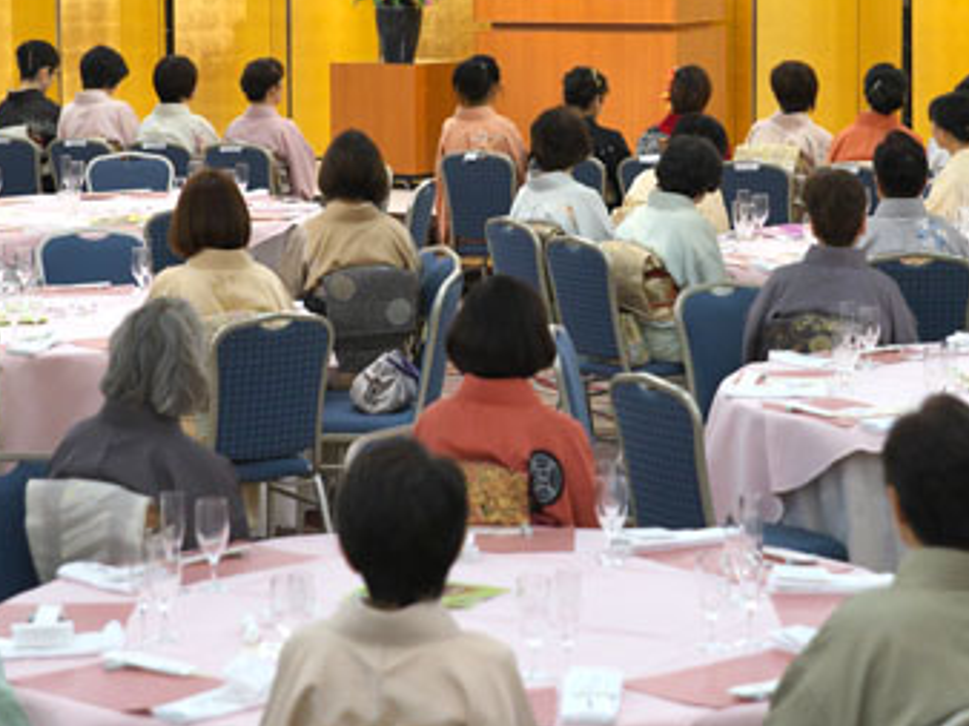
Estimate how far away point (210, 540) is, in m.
4.20
